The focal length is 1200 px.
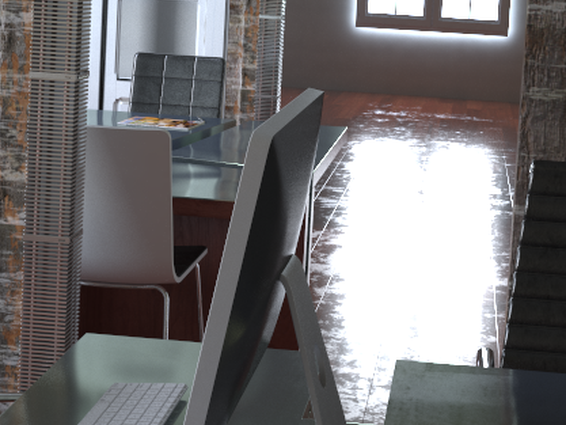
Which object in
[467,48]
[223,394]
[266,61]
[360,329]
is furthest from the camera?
[467,48]

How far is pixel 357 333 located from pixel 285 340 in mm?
511

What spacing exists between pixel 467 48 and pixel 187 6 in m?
6.41

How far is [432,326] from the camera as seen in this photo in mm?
4741

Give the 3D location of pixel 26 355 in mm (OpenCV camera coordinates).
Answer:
(-619, 339, 3044)

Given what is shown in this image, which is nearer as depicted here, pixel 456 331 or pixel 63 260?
pixel 63 260

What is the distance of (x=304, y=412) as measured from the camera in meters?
1.85

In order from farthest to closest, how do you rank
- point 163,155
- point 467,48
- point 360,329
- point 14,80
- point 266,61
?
1. point 467,48
2. point 266,61
3. point 360,329
4. point 163,155
5. point 14,80

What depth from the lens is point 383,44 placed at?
40.7ft

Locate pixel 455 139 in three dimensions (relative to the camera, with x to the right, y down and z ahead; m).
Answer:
(1.38, -0.58, 9.57)

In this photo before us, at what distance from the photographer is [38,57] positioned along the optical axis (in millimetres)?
2944

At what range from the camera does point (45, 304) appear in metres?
3.01

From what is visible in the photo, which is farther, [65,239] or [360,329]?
[360,329]

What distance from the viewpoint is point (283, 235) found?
4.82 ft

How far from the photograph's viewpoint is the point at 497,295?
520 centimetres

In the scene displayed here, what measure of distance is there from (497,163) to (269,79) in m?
3.00

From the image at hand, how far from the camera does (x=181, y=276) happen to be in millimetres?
3574

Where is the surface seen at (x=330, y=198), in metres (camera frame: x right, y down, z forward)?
(0.28, -0.08, 7.05)

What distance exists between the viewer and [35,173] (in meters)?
2.96

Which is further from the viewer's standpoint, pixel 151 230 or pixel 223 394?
pixel 151 230

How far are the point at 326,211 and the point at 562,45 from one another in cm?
412

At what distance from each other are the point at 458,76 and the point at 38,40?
9754 millimetres

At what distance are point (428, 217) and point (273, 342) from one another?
2619 mm
